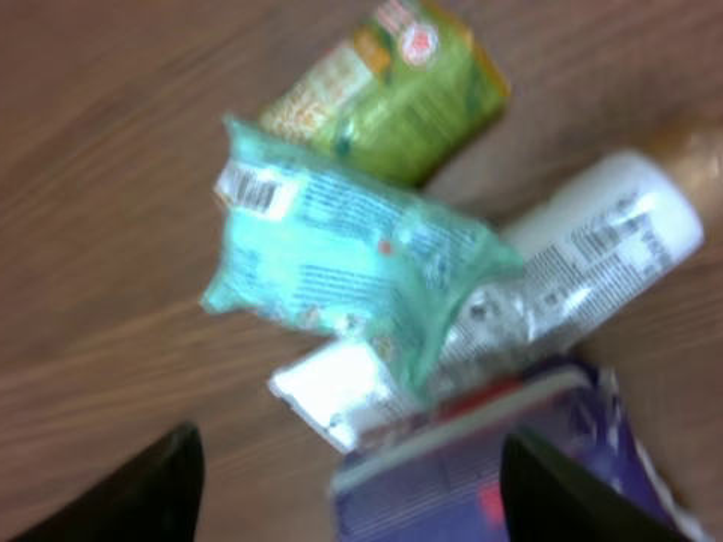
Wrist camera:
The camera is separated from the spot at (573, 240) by 19 cm.
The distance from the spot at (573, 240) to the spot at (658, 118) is 8 cm.
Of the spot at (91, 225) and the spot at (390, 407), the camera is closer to the spot at (390, 407).
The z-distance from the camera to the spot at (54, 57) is 26 cm.
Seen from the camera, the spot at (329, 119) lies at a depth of 19 cm.
